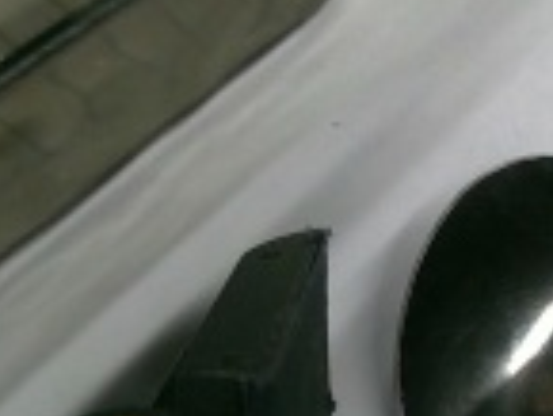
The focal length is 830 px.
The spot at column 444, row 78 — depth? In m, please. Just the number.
0.137
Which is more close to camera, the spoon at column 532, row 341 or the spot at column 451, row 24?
spoon at column 532, row 341
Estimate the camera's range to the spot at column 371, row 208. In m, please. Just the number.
0.125
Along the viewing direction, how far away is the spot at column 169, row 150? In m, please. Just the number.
0.131
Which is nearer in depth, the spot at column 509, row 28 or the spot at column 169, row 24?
spot at column 169, row 24
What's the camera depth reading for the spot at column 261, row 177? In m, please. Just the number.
0.128
